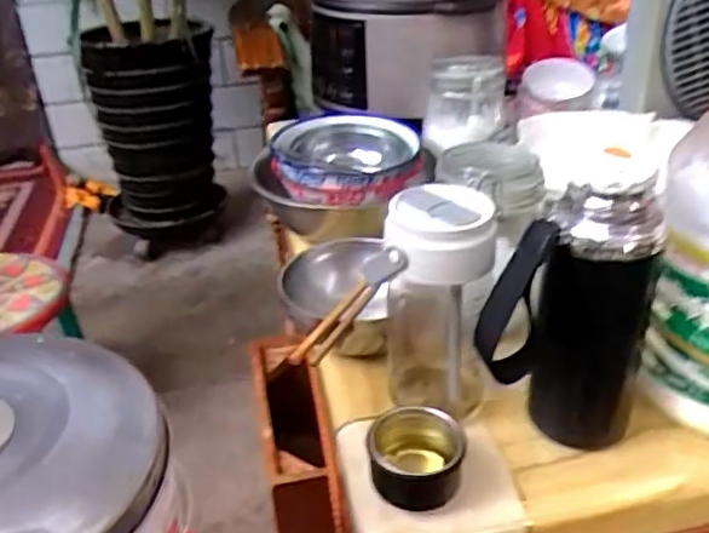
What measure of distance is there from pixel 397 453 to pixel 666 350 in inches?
8.86

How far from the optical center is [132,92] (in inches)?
67.32

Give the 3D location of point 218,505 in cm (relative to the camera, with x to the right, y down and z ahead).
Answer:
(-22.9, 40.2, 117.5)

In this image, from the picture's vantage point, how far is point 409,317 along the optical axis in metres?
0.59

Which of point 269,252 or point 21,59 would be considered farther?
point 21,59

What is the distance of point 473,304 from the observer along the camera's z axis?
52.2 cm

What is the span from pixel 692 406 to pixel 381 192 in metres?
0.39

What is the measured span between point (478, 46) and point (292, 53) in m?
0.71

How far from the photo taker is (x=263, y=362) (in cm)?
111.4

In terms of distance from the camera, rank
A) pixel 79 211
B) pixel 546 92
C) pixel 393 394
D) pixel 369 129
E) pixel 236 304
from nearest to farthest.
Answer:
pixel 393 394 < pixel 369 129 < pixel 546 92 < pixel 236 304 < pixel 79 211

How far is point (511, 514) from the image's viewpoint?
50.3cm

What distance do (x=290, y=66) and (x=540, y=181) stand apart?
1204mm

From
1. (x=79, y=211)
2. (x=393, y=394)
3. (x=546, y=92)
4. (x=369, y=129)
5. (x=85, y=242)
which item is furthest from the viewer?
(x=79, y=211)

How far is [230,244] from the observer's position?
205.6 cm

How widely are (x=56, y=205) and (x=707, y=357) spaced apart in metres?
2.19

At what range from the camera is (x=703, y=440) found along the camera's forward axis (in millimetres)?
555

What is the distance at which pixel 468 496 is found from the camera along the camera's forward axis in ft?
1.70

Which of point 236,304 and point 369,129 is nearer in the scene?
point 369,129

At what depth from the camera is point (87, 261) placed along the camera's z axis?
6.497 feet

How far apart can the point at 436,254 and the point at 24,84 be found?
2.37m

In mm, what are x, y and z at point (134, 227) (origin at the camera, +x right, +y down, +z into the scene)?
(-644, -115, 2045)

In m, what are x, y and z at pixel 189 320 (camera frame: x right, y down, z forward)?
(-0.426, 0.139, 1.798)
